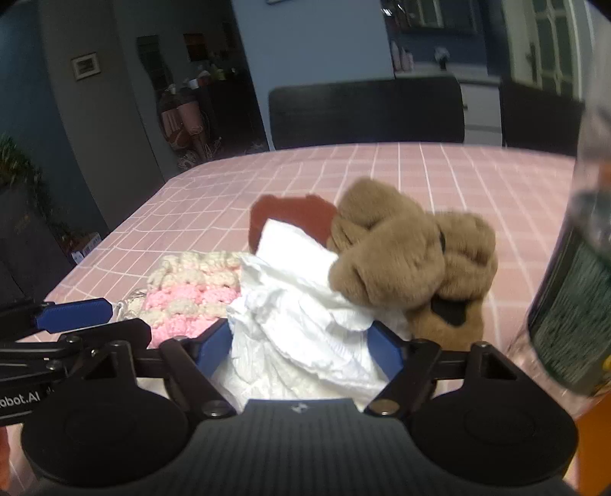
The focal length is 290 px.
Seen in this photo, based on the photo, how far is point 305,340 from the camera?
0.131 metres

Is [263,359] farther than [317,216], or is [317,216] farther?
[317,216]

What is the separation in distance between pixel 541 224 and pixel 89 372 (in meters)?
0.357

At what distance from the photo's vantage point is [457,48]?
144.9 centimetres

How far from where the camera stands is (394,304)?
0.120 m

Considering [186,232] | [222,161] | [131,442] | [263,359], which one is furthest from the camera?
[222,161]

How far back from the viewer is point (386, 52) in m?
1.262

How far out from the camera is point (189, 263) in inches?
7.17

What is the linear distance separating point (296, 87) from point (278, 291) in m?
0.519

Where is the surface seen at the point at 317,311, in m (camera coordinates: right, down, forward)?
(0.007, 0.026, 0.138)

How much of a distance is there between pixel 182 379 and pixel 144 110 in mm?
2765

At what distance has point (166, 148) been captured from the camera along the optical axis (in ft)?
7.785

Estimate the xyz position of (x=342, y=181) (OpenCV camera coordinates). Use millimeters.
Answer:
(53, -102, 369)

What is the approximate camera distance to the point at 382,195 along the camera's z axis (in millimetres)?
146

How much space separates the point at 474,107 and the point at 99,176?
2648mm

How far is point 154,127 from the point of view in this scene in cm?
219.4

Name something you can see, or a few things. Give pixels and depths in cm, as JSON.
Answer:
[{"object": "crumpled white cloth", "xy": [302, 324], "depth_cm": 13.5}, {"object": "brown plush toy", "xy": [412, 263], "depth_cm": 11.6}, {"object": "reddish-brown sponge block", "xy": [294, 218], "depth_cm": 18.7}]

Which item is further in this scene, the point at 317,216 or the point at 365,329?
the point at 317,216
